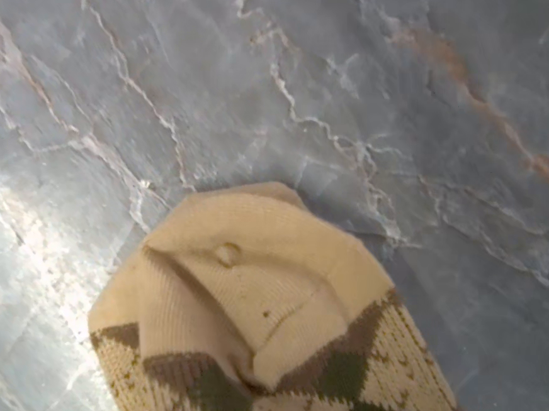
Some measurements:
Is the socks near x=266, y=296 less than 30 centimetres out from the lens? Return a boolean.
true
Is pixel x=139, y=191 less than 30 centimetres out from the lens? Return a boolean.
true
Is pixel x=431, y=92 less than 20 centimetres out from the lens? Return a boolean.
true
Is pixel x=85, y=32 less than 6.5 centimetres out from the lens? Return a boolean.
false
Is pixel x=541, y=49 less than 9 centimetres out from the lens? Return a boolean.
false
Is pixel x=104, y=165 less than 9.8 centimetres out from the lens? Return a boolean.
false
